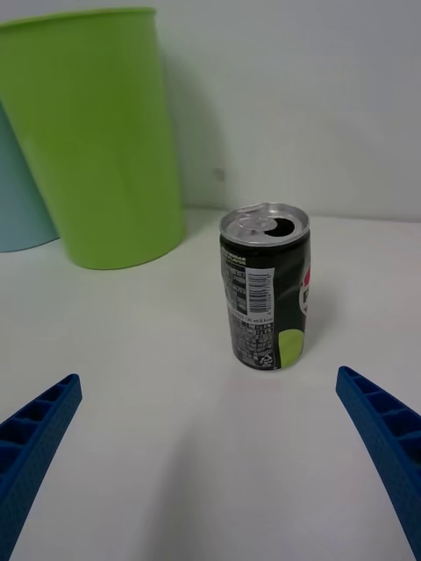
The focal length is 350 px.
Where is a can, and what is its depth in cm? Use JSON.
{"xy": [265, 261], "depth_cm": 18.9}
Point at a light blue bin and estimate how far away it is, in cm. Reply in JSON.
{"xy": [24, 216], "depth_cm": 42.8}
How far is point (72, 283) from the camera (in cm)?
36.7
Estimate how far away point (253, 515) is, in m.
0.169
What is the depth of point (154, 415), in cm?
22.3
